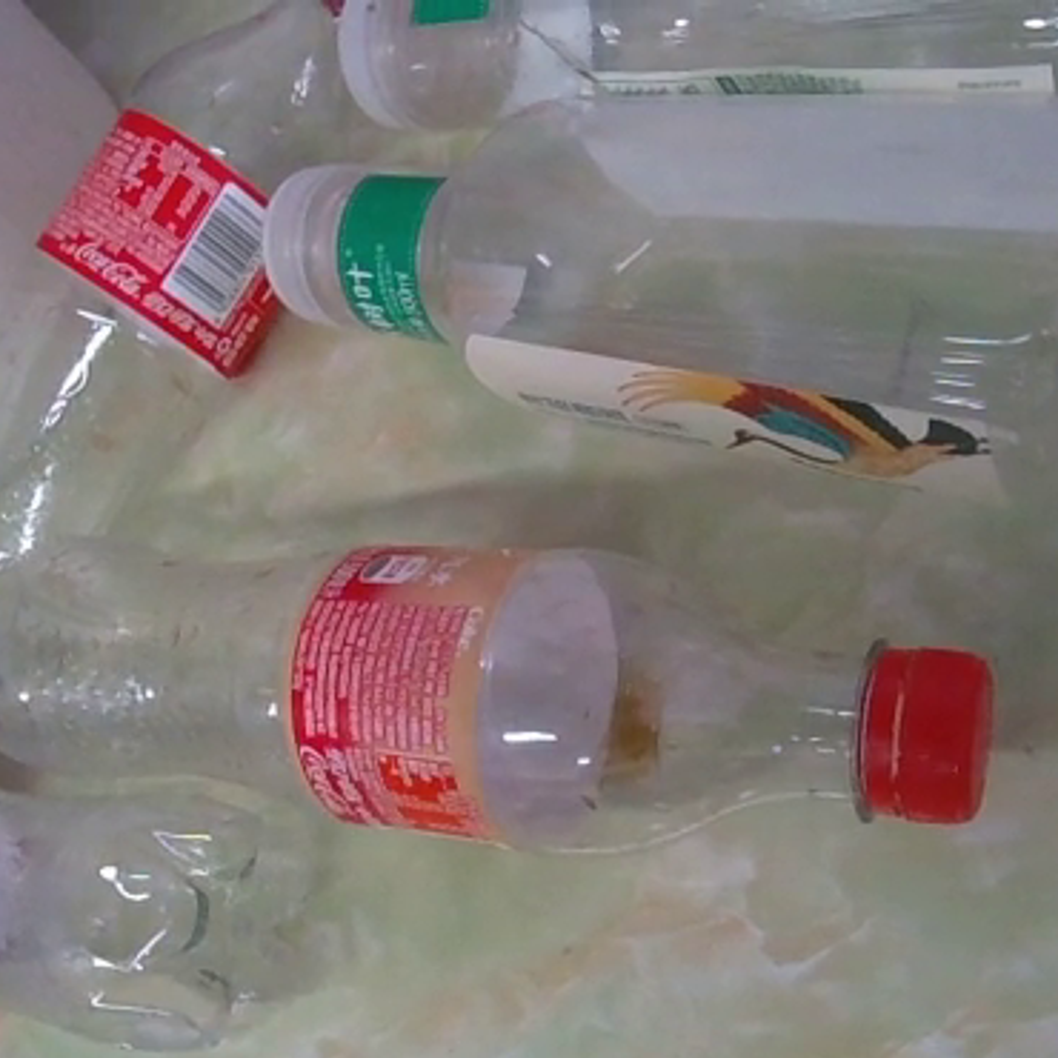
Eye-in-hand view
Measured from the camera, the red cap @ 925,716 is 18.1 centimeters away.
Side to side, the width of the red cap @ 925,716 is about 2.1 centimeters.
